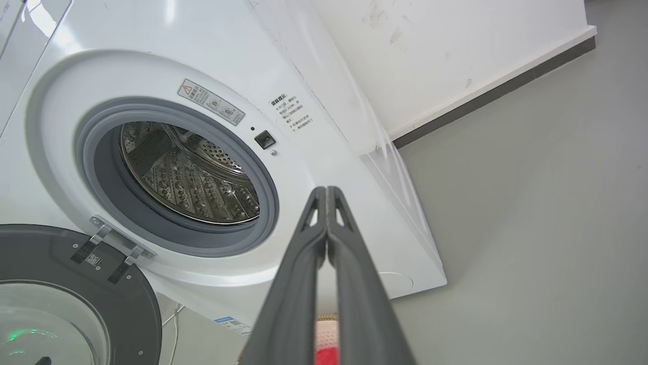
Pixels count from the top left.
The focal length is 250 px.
[request] Give me the range from the camera to the white washing machine near (329,168). I need it in inches. Format: JSON
[reply] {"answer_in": 13.6}
[request] Which would the camera see as farther away: point (364,80) or point (69,121)? Format: JSON
[reply] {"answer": "point (364,80)"}
[request] Estimate depth: point (561,89). I need it in inches. Format: JSON
[reply] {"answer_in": 27.7}
[request] How far away from the viewer does point (570,39) sit? I need it in inches. Format: JSON
[reply] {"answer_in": 27.5}
